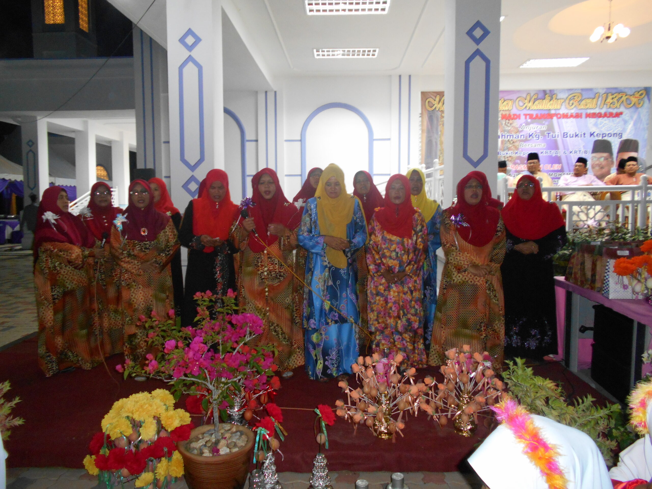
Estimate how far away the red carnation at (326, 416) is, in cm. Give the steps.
Opposite edges: (322, 404), (332, 425)
Real size across the line of sight ~ 10.1 cm
Size in pixels = sqrt((332 - 322)**2 + (425 - 404)**2) = 23 px
Focal length ~ 490 px
Distance = focal length * real size / size in pixels = 490 * 10.1 / 23 = 215.2 cm
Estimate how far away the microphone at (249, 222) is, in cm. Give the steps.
Opposite edges: (244, 208), (250, 232)
Real size across the line of sight ~ 17.3 cm
Size in pixels = sqrt((250 - 244)**2 + (232 - 208)**2) = 25 px
Distance = focal length * real size / size in pixels = 490 * 17.3 / 25 = 339.1 cm
